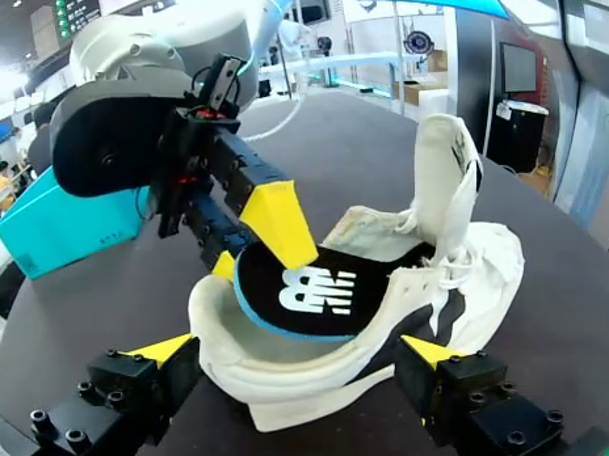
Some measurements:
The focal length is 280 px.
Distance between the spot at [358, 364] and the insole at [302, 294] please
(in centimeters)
5.2 centimeters
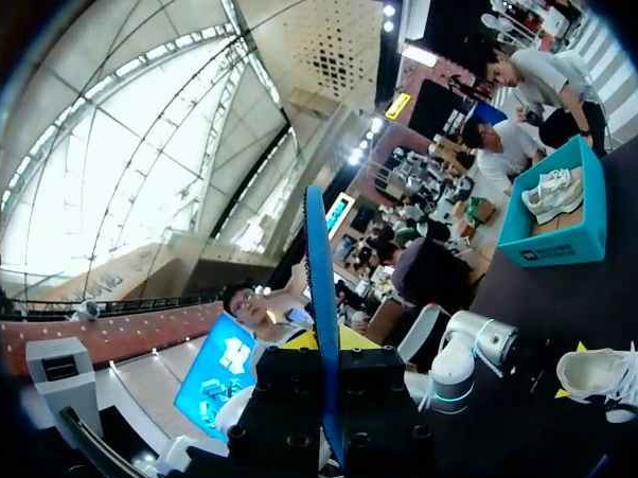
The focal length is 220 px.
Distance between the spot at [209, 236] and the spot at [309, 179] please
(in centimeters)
352.4 centimeters
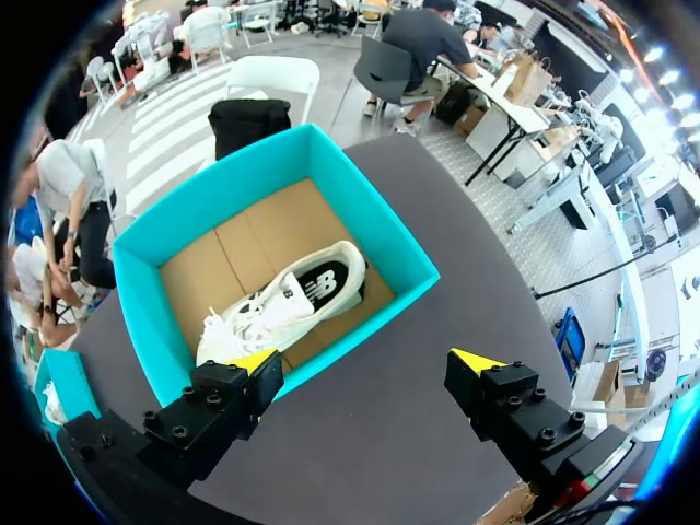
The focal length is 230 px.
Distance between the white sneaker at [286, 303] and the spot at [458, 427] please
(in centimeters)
39.2 centimeters
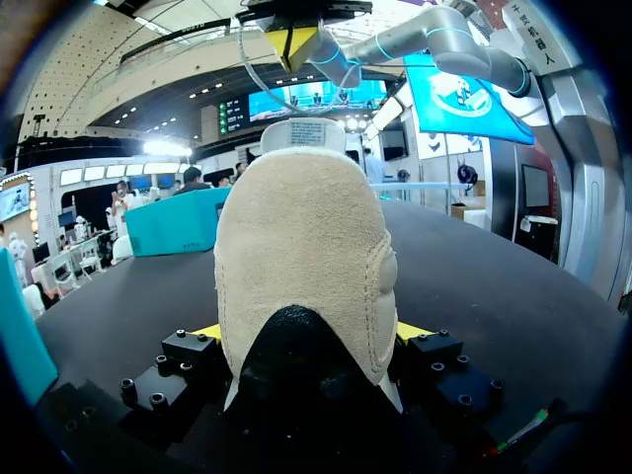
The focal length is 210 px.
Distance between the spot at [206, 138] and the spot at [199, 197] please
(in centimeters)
677.7 centimeters
